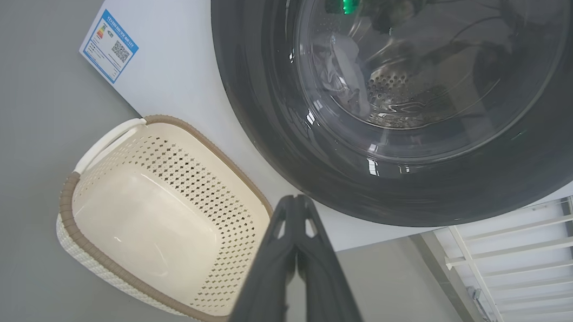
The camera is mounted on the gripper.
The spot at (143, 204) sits 0.458 m from the camera.
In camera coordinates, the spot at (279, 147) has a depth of 0.361 m.
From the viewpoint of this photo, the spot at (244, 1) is 0.270 m away.
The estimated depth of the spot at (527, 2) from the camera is 0.225 m.
